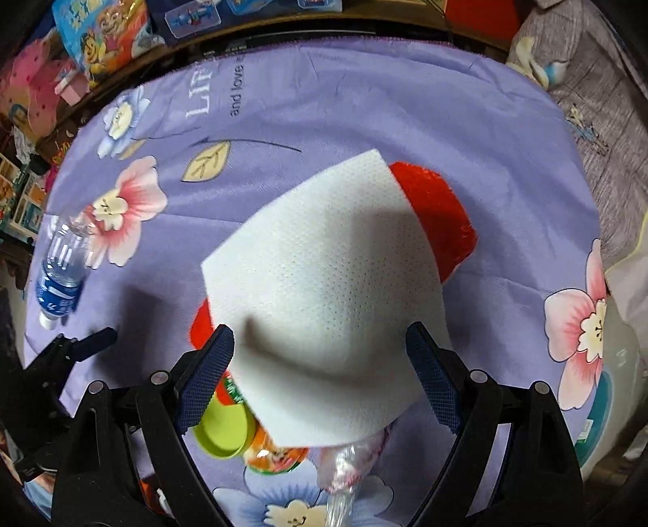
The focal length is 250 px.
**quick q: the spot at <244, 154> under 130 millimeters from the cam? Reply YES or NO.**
NO.

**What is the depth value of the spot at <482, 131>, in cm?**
Approximately 18.1 centimeters.

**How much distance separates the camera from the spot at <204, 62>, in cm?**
Approximately 21.6 centimeters.

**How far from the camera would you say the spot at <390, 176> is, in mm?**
Approximately 117 millimeters.

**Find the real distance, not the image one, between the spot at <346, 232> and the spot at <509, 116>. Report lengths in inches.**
Approximately 9.7 inches.

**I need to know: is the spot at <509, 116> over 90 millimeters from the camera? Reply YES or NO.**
YES.

